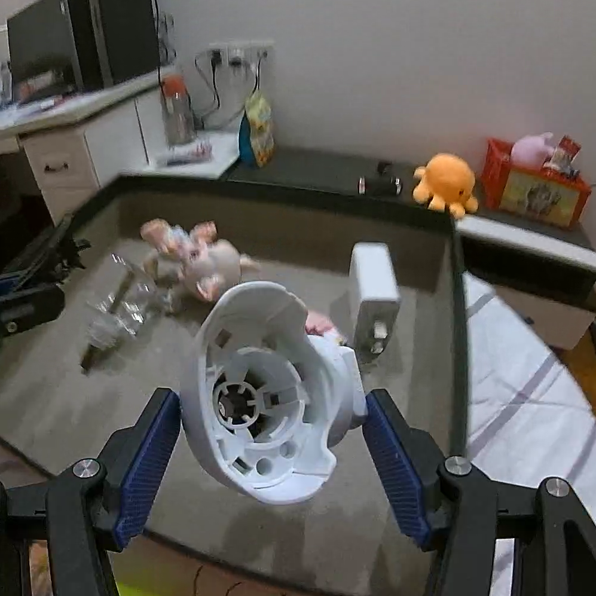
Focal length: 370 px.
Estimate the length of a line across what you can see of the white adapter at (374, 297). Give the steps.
Physical span ~ 6.9 cm
Opposite edges: (373, 243), (376, 358)
Span in the image = sqrt((376 - 373)**2 + (358 - 243)**2) = 115 px
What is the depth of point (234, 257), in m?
0.23
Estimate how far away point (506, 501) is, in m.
0.06
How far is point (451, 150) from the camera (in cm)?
103.5
